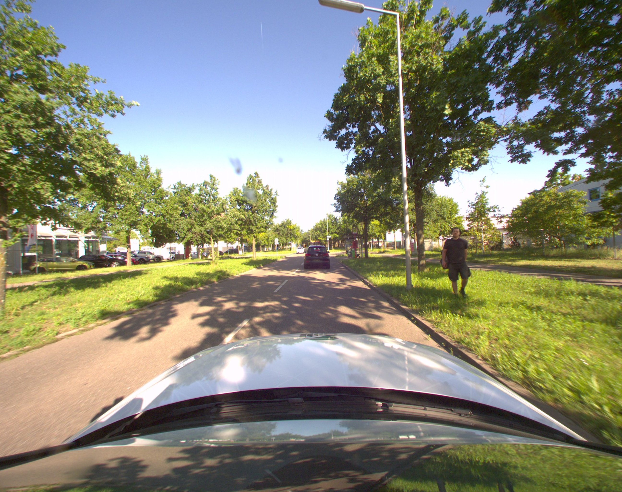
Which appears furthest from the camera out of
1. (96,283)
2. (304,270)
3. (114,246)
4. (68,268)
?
(114,246)

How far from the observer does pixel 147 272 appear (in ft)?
49.6

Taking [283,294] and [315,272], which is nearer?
[283,294]

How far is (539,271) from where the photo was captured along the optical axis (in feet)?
30.7

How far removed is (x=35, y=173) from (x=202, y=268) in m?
12.4

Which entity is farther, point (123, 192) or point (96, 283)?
point (96, 283)

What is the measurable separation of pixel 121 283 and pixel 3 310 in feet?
17.5

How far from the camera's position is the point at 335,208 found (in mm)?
21492

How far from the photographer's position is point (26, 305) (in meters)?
6.96

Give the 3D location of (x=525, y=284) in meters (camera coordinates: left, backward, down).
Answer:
(-6.01, -6.67, 1.14)

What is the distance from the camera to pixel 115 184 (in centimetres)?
876

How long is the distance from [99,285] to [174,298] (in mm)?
5271

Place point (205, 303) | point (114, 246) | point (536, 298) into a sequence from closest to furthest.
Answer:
point (536, 298)
point (205, 303)
point (114, 246)

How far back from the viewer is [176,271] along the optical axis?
16190 millimetres

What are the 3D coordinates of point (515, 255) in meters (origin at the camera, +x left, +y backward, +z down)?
(-13.36, -15.56, 0.72)

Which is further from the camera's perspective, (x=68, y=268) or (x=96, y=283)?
(x=68, y=268)

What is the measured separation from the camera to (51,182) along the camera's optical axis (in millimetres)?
6205

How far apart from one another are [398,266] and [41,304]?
14357 mm

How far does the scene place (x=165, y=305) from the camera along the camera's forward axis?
7028 millimetres

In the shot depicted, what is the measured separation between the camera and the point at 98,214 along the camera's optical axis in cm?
1990

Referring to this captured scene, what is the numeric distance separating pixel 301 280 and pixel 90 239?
102 ft

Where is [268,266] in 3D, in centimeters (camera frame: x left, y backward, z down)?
(399, -2000, 188)

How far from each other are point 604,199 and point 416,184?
10969 millimetres
